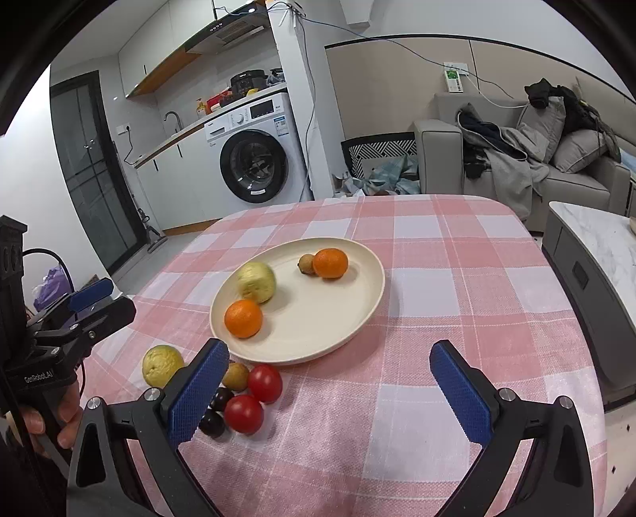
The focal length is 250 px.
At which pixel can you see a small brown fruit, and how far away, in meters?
[305,263], 0.295 meters

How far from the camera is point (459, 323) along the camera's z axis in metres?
0.201

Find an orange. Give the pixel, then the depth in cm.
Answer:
(243, 318), 22.5 cm

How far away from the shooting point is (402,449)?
12.8cm

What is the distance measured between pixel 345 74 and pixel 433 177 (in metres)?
1.122

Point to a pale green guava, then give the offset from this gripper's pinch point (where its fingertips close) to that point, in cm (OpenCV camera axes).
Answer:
[256,281], offset (-8.2, -2.9, 13.1)

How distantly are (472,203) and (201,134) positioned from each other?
5.655 ft

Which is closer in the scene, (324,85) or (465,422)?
(465,422)

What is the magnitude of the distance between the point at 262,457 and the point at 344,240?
0.843ft

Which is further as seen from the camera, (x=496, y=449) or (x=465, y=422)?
(x=465, y=422)

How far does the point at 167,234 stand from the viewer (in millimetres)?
2096

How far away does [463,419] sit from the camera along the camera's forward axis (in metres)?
0.069

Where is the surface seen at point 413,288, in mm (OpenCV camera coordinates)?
(91, 15, 252)

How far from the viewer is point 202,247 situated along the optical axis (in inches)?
18.68

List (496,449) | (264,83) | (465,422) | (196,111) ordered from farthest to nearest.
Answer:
(196,111)
(264,83)
(465,422)
(496,449)

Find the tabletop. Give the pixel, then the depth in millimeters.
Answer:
(457,255), 280 millimeters

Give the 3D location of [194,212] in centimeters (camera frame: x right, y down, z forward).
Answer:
(-115.1, -53.1, 181.2)

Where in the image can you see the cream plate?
[358, 318]

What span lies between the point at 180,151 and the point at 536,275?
211.1 centimetres

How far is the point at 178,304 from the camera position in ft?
1.062

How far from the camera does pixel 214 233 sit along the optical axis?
0.525 meters

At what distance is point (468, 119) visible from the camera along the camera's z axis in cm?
92.5
